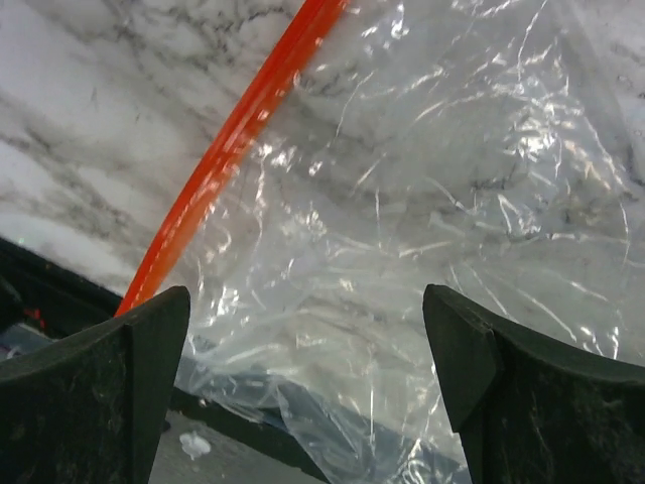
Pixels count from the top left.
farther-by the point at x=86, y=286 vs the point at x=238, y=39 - 12.6 cm
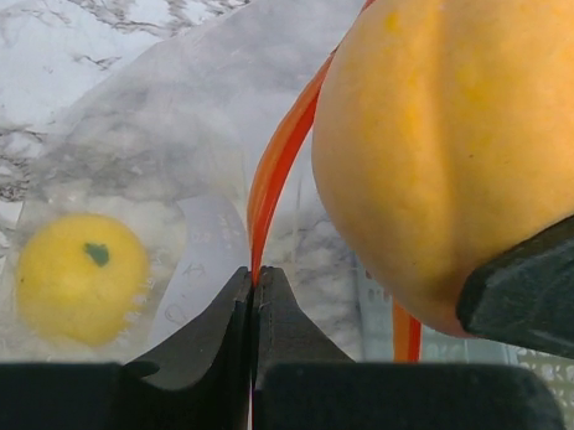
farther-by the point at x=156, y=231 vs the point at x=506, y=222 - 27.3 cm
